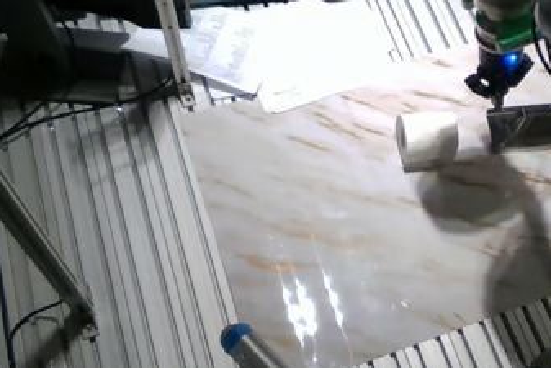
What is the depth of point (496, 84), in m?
1.277
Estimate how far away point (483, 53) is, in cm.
122.5
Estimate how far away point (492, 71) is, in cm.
125.4
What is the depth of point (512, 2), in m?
1.089
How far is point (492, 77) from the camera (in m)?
1.267
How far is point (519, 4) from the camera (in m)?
1.095
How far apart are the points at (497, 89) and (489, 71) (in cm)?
4.9
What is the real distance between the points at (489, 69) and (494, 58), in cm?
4.0
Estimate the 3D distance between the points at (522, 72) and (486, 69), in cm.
8.6
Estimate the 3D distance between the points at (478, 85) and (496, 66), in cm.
5.6
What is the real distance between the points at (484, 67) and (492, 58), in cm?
3.7
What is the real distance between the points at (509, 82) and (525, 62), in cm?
4.4
